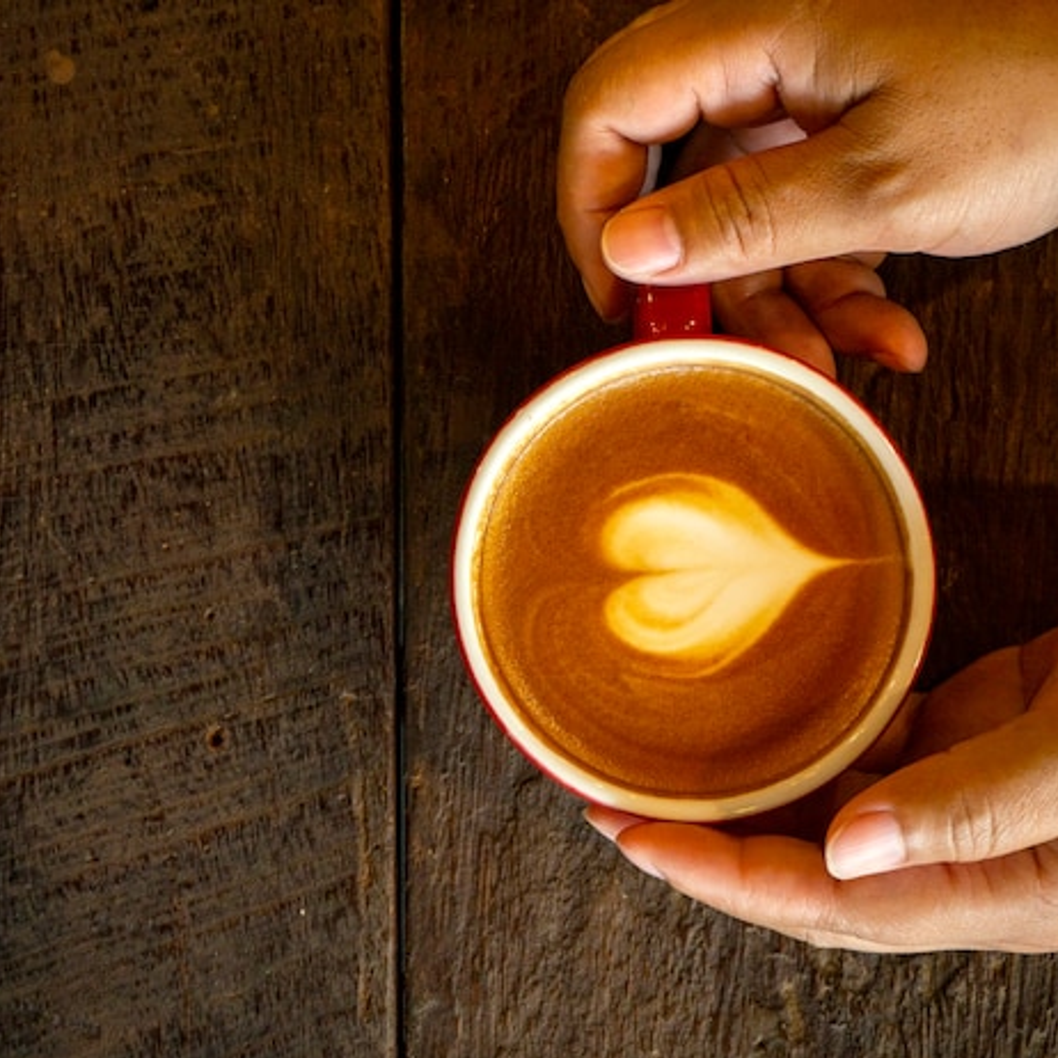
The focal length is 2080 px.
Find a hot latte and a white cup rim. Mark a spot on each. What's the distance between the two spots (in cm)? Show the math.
Hot latte: pixel (690, 582), depth ≈ 42.2 cm
White cup rim: pixel (649, 365), depth ≈ 41.6 cm
Offset across the image ≈ 4.4 cm
Depth offset = 42.2 − 41.6 = 0.6 cm
Distance = √(offset across the image² + depth offset²) = √(4.4² + 0.6²) = 4.4 cm
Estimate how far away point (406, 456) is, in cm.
45.4
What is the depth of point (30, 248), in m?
0.454
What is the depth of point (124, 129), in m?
0.457
